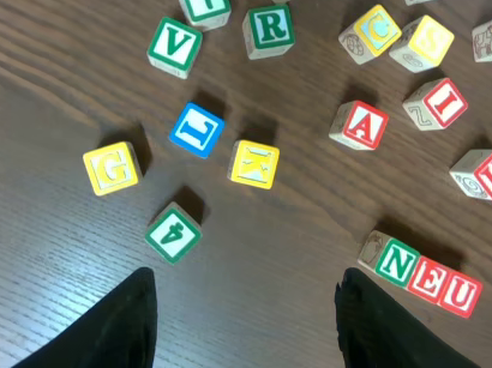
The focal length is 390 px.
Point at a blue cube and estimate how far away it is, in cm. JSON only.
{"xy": [197, 132], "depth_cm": 27.1}
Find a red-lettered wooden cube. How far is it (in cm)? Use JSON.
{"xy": [357, 130], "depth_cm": 28.9}
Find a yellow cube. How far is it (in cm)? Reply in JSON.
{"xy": [112, 164], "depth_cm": 26.2}
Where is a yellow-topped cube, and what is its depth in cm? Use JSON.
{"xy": [418, 50], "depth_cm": 29.6}
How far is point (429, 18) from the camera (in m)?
0.298
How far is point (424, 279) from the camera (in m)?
0.298
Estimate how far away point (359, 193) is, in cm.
32.1
